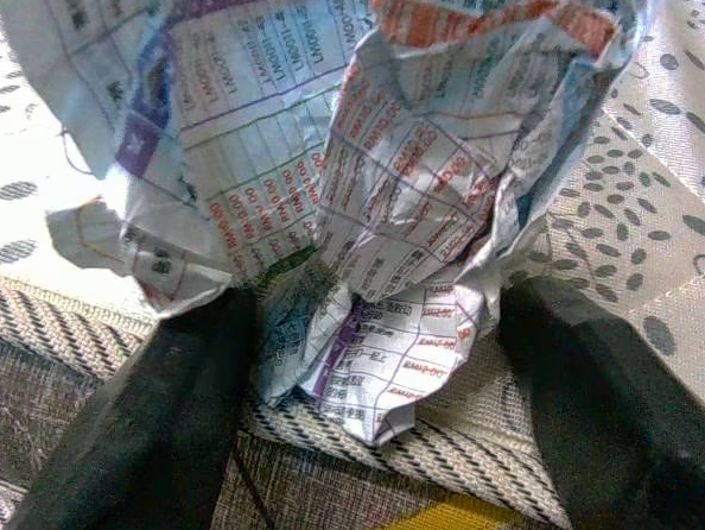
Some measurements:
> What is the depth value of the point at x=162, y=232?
About 0.067 m.
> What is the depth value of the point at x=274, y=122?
About 0.073 m.
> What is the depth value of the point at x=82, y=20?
About 0.054 m.
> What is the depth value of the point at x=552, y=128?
About 0.068 m.
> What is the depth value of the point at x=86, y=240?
About 0.065 m.
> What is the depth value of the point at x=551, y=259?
About 0.114 m.
